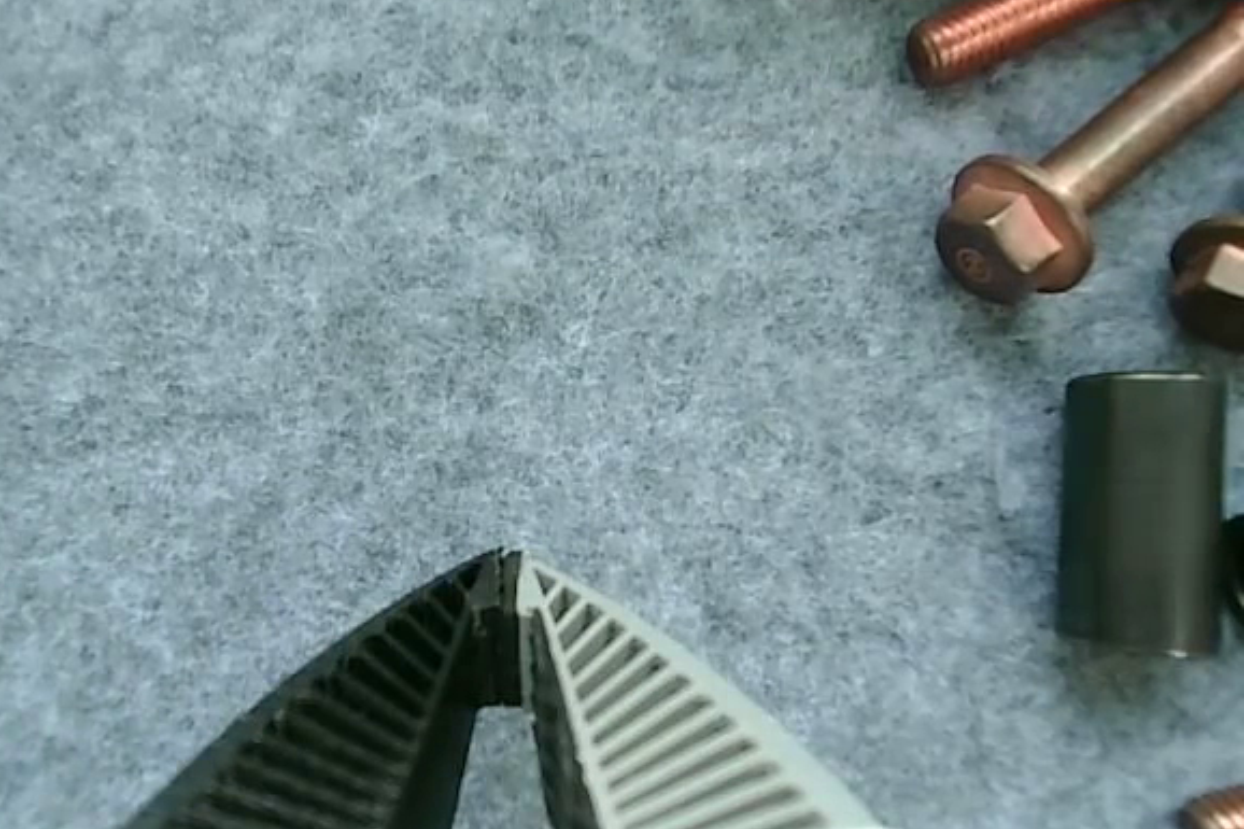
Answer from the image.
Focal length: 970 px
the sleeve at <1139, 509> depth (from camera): 11.7 cm
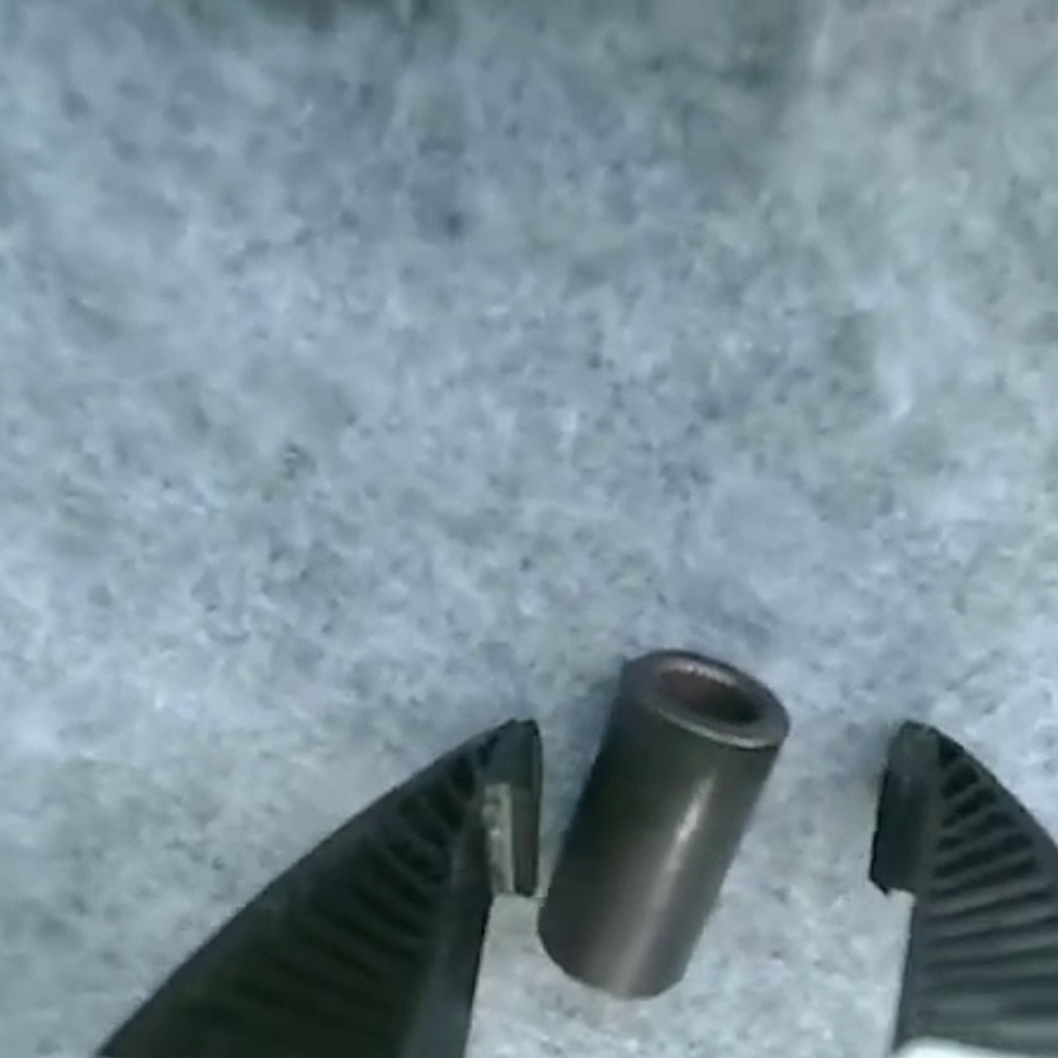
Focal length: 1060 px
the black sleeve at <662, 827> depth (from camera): 11.2 cm
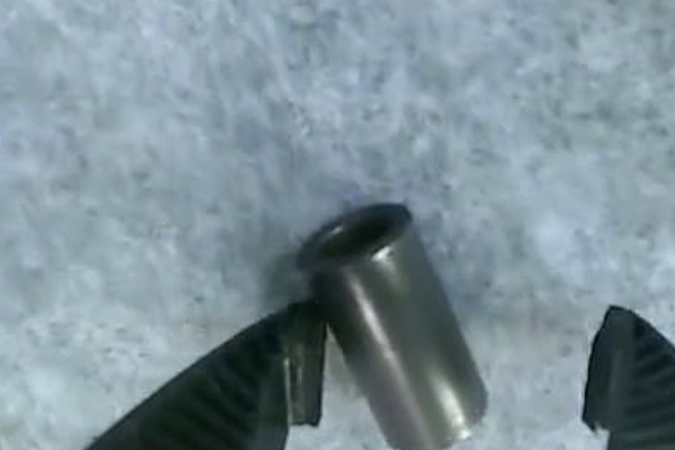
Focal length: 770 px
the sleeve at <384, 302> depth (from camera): 11.3 cm
